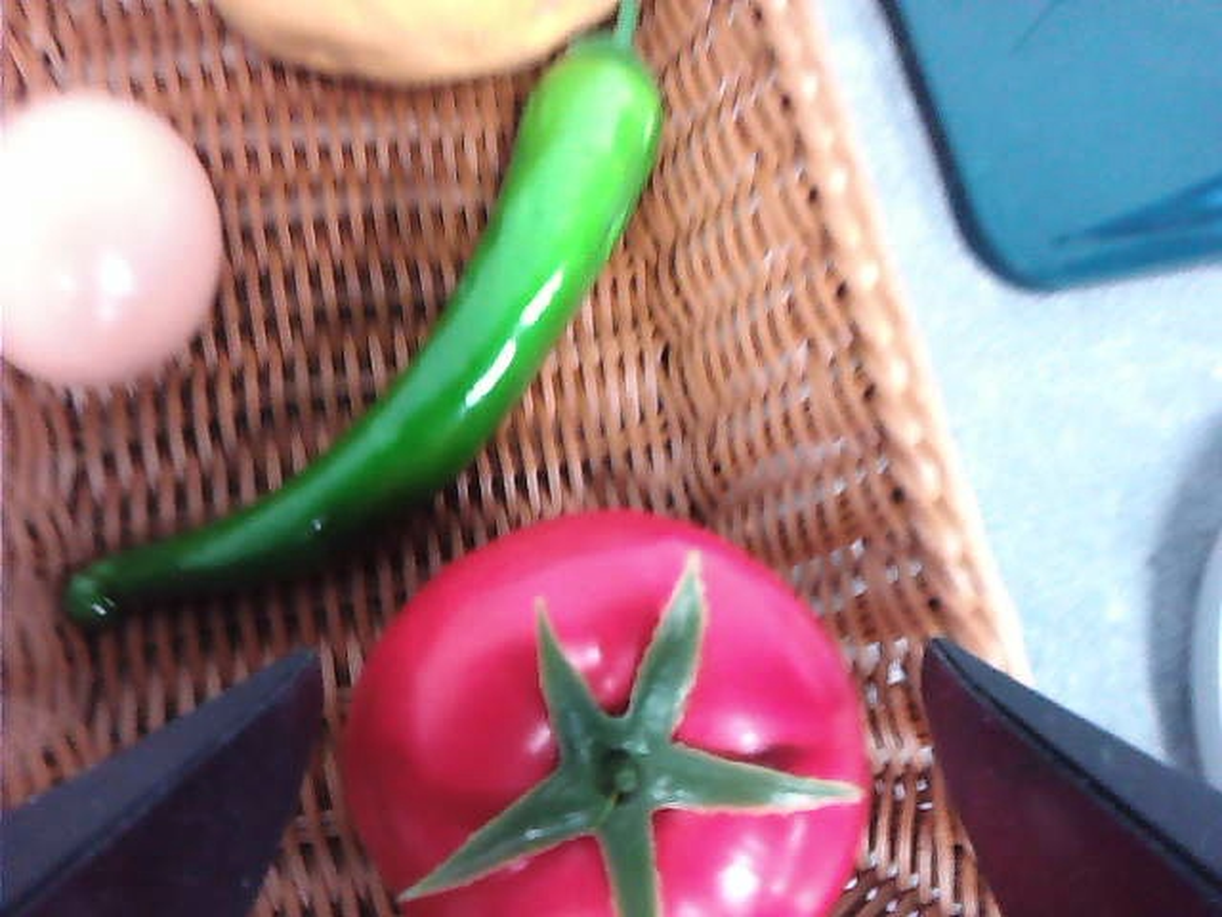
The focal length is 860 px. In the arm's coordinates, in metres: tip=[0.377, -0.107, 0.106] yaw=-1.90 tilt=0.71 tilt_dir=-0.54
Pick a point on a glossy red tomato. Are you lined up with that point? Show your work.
Glossy red tomato: pixel (608, 734)
Going straight down, the gripper lands at: (631, 667)
Error right in the image ~ -0.003 m
Error up in the image ~ -0.010 m
Image right, in the arm's axes = (cos(yaw), sin(yaw)) = (cos(-1.90), sin(-1.90)) = (-0.323, -0.946)
Image up, in the arm's axes = (-sin(yaw), cos(yaw)) = (0.946, -0.323)
Move = error right * image right + error up * image up = -0.003 * (-0.323, -0.946) + (-0.010) * (0.946, -0.323) = (-0.008, 0.006) m
Target = tip + move = (0.377, -0.107) + (-0.008, 0.006) = (0.369, -0.101) m
Length of the move = sqrt((-0.008)**2 + 0.006**2) = 0.010 m
Lined up (within 0.02 m)? 0.010 < 0.02, so yes
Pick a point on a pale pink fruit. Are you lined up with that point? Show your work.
Pale pink fruit: pixel (102, 237)
Going straight down, the gripper lands at: (631, 667)
Error right in the image ~ -0.092 m
Error up in the image ~ 0.077 m
Image right, in the arm's axes = (cos(yaw), sin(yaw)) = (cos(-1.90), sin(-1.90)) = (-0.323, -0.946)
Image up, in the arm's axes = (-sin(yaw), cos(yaw)) = (0.946, -0.323)
Move = error right * image right + error up * image up = -0.092 * (-0.323, -0.946) + 0.077 * (0.946, -0.323) = (0.103, 0.062) m
Target = tip + move = (0.377, -0.107) + (0.103, 0.062) = (0.480, -0.045) m
Length of the move = sqrt(0.103**2 + 0.062**2) = 0.120 m
Lined up (within 0.02 m)? 0.120 >= 0.02, so no
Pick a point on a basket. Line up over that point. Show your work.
Basket: pixel (802, 365)
Going straight down, the gripper lands at: (631, 667)
Error right in the image ~ 0.043 m
Error up in the image ~ 0.064 m
Image right, in the arm's axes = (cos(yaw), sin(yaw)) = (cos(-1.90), sin(-1.90)) = (-0.323, -0.946)
Image up, in the arm's axes = (-sin(yaw), cos(yaw)) = (0.946, -0.323)
Move = error right * image right + error up * image up = 0.043 * (-0.323, -0.946) + 0.064 * (0.946, -0.323) = (0.047, -0.061) m
Target = tip + move = (0.377, -0.107) + (0.047, -0.061) = (0.424, -0.168) m
Length of the move = sqrt(0.047**2 + (-0.061)**2) = 0.077 m
Already lined up (within 0.02 m)? 0.077 >= 0.02, so no
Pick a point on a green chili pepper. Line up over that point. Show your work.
Green chili pepper: pixel (442, 365)
Going straight down, the gripper lands at: (631, 667)
Error right in the image ~ -0.031 m
Error up in the image ~ 0.063 m
Image right, in the arm's axes = (cos(yaw), sin(yaw)) = (cos(-1.90), sin(-1.90)) = (-0.323, -0.946)
Image up, in the arm's axes = (-sin(yaw), cos(yaw)) = (0.946, -0.323)
Move = error right * image right + error up * image up = -0.031 * (-0.323, -0.946) + 0.063 * (0.946, -0.323) = (0.070, 0.009) m
Target = tip + move = (0.377, -0.107) + (0.070, 0.009) = (0.447, -0.098) m
Length of the move = sqrt(0.070**2 + 0.009**2) = 0.071 m
Already lined up (within 0.02 m)? 0.071 >= 0.02, so no
